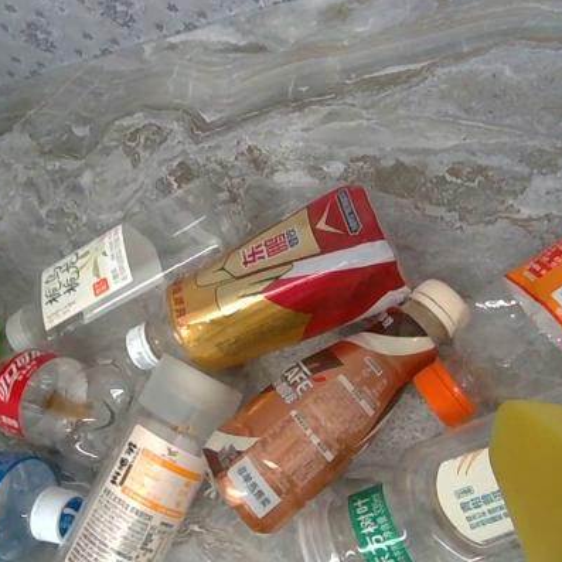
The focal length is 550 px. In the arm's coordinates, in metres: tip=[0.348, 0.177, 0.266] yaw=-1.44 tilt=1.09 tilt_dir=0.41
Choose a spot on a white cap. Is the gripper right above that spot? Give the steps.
White cap: at (181, 395)
Where the gripper would land: (429, 520)
Error right in the image ≈ -0.126 m
Error up in the image ≈ 0.072 m
Image right, in the arm's axes = (cos(yaw), sin(yaw)) = (cos(-1.44), sin(-1.44)) = (0.130, -0.991)
Image up, in the arm's axes = (-sin(yaw), cos(yaw)) = (0.991, 0.130)
Move = error right · image right + error up · image up = -0.126 · (0.130, -0.991) + 0.072 · (0.991, 0.130) = (0.055, 0.134) m
Goal = tip + move = (0.348, 0.177) + (0.055, 0.134) = (0.403, 0.311) m
Distance to move = √(0.055² + 0.134²) = 0.145 m
Lined up (within 0.02 m)? 0.145 ≥ 0.02, so no
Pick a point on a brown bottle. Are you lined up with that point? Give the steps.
Brown bottle: at (299, 435)
Where the gripper would land: (429, 520)
Error right in the image ≈ -0.053 m
Error up in the image ≈ 0.040 m
Image right, in the arm's axes = (cos(yaw), sin(yaw)) = (cos(-1.44), sin(-1.44)) = (0.130, -0.991)
Image up, in the arm's axes = (-sin(yaw), cos(yaw)) = (0.991, 0.130)
Move = error right · image right + error up · image up = -0.053 · (0.130, -0.991) + 0.040 · (0.991, 0.130) = (0.033, 0.058) m
Goal = tip + move = (0.348, 0.177) + (0.033, 0.058) = (0.381, 0.235) m
Distance to move = √(0.033² + 0.058²) = 0.067 m
Lined up (within 0.02 m)? 0.067 ≥ 0.02, so no
